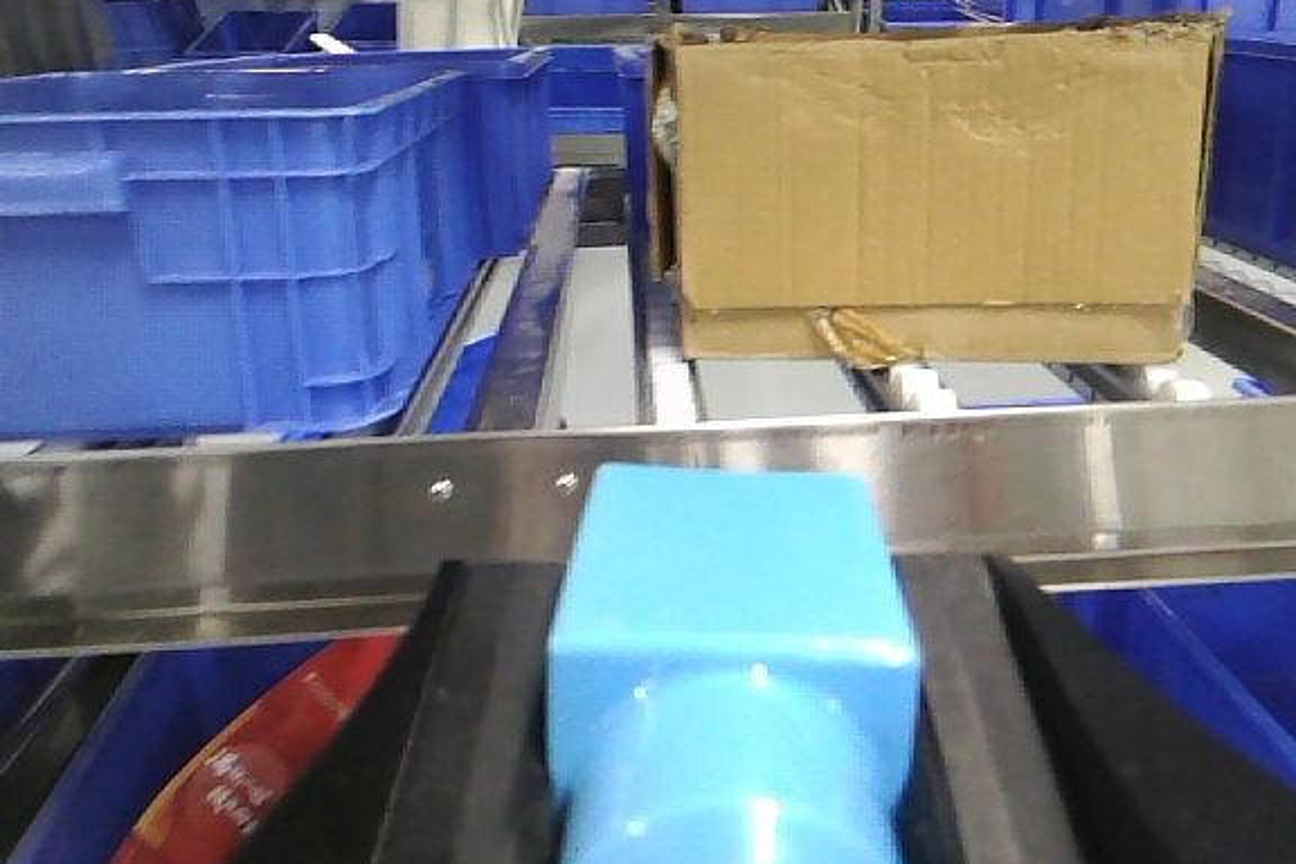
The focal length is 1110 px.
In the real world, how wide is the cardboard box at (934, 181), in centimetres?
19 centimetres

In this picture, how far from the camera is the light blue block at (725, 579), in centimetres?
9 centimetres

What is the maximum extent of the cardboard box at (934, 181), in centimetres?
32 centimetres

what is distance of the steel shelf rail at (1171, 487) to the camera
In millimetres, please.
562 millimetres

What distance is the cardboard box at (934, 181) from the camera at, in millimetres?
641 millimetres

